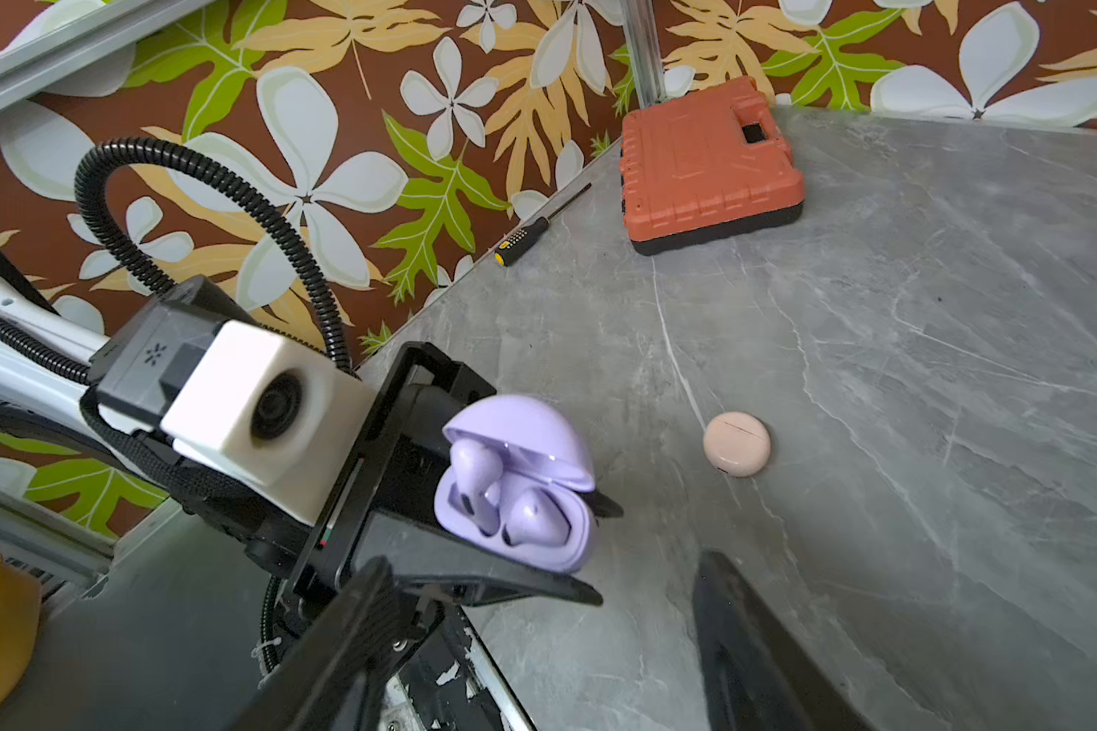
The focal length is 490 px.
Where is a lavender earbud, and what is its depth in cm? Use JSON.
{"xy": [535, 524], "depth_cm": 13.1}
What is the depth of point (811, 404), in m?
0.40
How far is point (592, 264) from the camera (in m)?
0.62
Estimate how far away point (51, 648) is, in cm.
51.2
